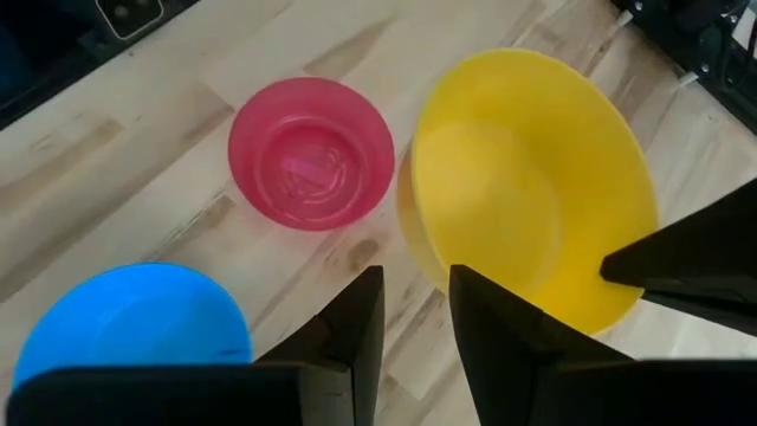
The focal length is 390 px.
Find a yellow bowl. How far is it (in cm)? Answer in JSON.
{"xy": [526, 199], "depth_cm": 19.2}
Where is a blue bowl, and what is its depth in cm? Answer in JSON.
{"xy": [148, 315], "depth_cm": 26.0}
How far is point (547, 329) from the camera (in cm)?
6.7
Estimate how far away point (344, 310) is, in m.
0.077
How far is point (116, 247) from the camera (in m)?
0.269
